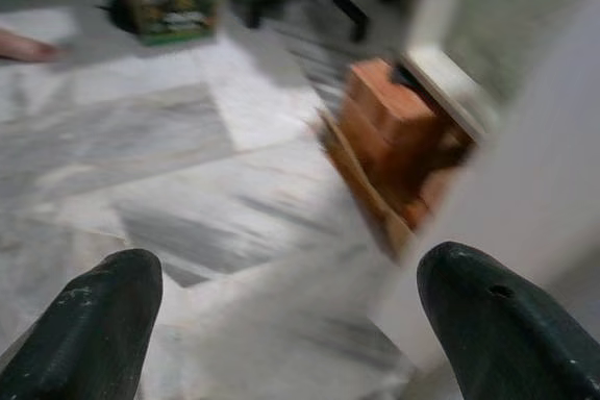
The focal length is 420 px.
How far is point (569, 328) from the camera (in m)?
0.062
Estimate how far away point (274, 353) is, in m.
0.778
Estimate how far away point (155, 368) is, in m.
0.743
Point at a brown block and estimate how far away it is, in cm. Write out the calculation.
Location: (397, 111)
Endpoints: (350, 71), (426, 136)
Size in the image = √((426 - 350)² + (136 - 71)²) = 100 px
Physical size ≈ 21.7 cm
Distance = focal length · physical size / size in the image = 420 · 21.7 / 100 = 91.1 cm
